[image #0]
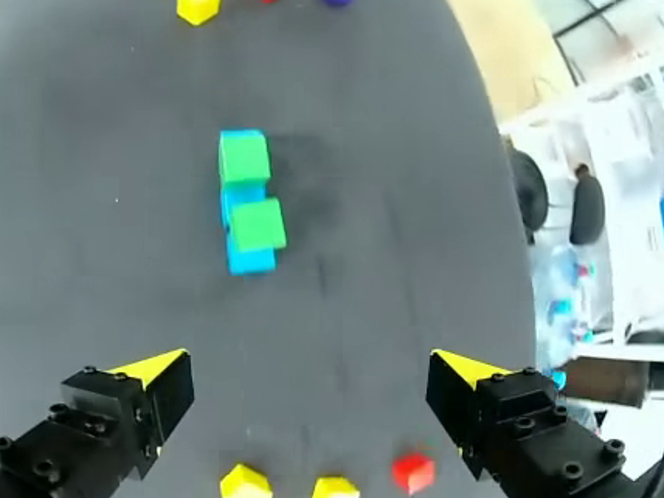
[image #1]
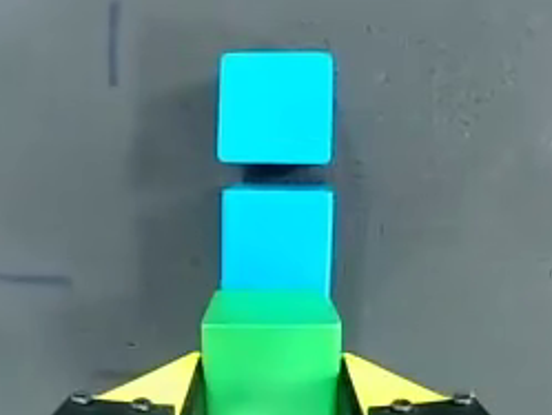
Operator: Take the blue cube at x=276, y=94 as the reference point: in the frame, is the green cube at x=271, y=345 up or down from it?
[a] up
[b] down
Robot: b
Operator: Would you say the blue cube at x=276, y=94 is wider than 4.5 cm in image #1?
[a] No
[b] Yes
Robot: a
